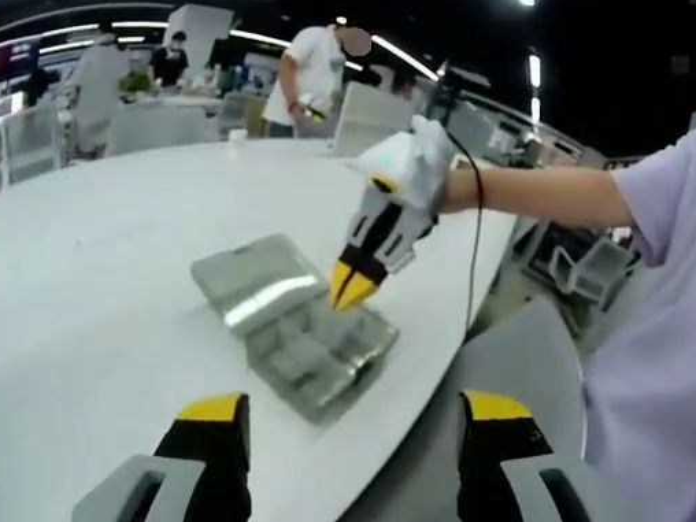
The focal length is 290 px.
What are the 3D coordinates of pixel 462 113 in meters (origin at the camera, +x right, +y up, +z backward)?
(2.178, 2.844, -4.755)

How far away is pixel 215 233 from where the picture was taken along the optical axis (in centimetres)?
53.0

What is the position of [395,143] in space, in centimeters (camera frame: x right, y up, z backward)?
(4.1, 10.3, -23.7)

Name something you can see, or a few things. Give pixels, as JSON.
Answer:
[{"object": "white table", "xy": [76, 295]}]

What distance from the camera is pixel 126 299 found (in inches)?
12.96

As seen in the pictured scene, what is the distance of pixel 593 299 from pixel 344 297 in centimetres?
239.9

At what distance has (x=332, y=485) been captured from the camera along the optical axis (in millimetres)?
220

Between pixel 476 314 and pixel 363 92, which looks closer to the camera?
pixel 476 314

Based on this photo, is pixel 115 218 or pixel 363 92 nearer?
pixel 115 218

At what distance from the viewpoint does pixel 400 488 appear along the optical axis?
0.232 metres

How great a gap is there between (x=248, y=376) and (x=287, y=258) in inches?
7.10

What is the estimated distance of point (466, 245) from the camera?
2.675ft

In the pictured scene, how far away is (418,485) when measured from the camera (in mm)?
227

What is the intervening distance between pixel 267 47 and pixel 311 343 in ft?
17.104

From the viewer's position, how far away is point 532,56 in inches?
114.21

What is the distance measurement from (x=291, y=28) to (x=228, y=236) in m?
5.483

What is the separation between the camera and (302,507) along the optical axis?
7.60 inches

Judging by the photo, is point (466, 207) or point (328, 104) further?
point (328, 104)
